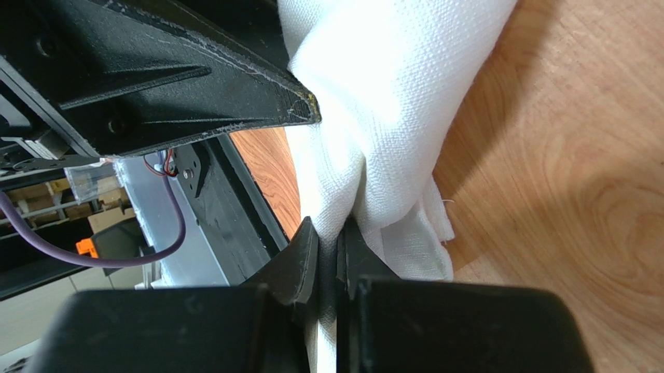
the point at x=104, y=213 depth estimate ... 3340 millimeters
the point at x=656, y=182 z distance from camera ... 77 millimeters
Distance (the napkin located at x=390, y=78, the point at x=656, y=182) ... 68 millimeters
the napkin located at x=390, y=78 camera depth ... 93 millimeters
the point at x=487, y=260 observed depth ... 117 millimeters
